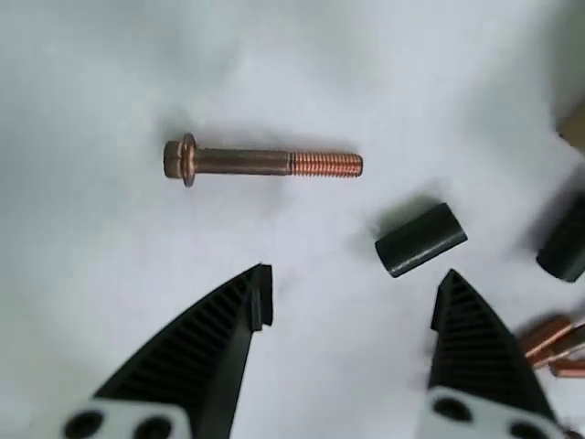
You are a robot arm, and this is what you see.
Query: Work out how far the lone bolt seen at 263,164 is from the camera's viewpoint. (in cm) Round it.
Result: About 15 cm
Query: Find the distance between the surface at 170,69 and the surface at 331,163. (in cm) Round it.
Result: About 7 cm
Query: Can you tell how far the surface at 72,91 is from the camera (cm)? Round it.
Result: About 15 cm
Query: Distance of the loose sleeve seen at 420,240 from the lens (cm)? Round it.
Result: About 16 cm
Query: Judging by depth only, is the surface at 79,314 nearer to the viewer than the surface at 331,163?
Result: No
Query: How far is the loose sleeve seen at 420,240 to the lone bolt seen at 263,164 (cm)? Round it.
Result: About 7 cm
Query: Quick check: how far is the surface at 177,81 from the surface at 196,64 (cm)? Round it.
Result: About 1 cm
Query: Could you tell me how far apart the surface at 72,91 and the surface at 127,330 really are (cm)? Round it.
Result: About 12 cm
